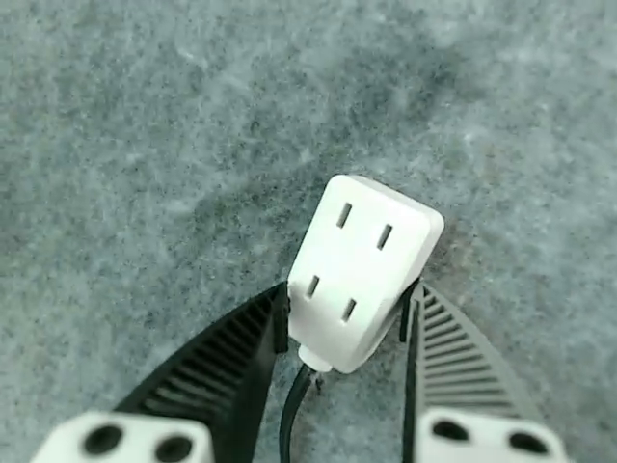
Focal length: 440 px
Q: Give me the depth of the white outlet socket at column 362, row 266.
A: 123 millimeters
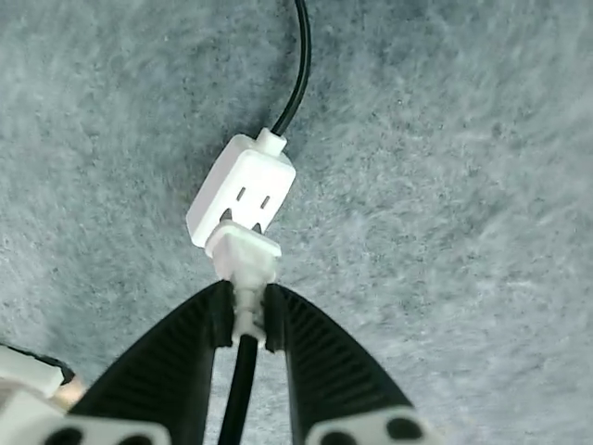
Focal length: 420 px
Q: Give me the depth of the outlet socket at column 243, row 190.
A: 169 millimeters
